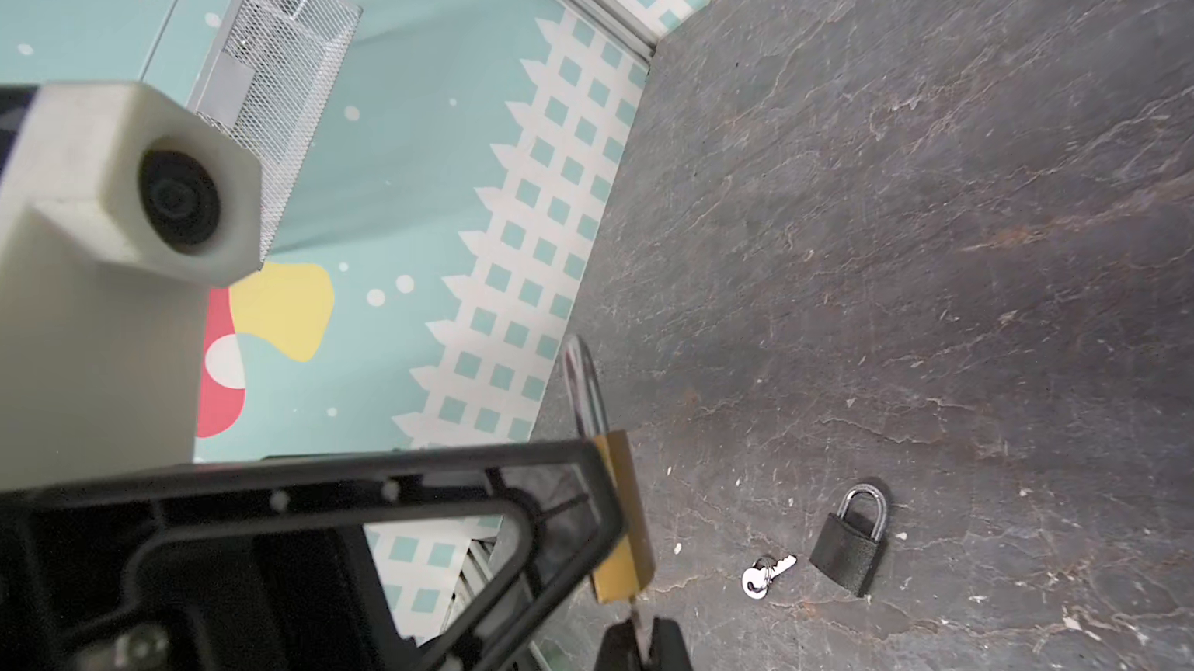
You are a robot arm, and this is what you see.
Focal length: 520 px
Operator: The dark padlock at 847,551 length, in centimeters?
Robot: 5.1 cm
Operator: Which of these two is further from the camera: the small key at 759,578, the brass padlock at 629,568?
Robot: the small key
